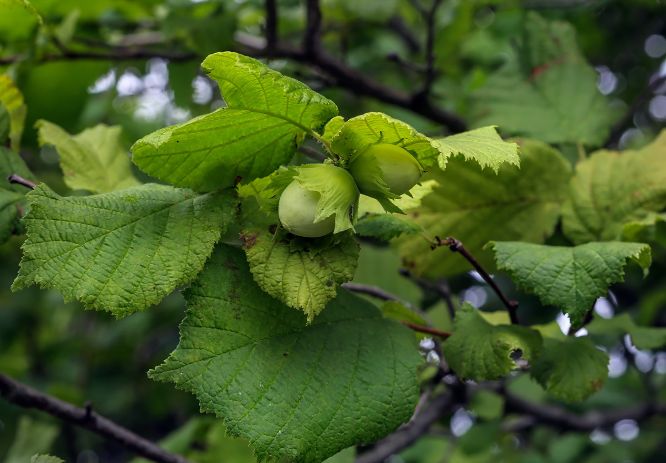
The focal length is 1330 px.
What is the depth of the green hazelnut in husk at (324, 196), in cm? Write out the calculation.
Edge pixels: (279, 199), (358, 199)
True span ≈ 2.1 cm
Apparent span = 358 - 279 = 79 px
Distance from the camera = focal length * true span / apparent span = 1330 * 2.1 / 79 = 35.4 cm
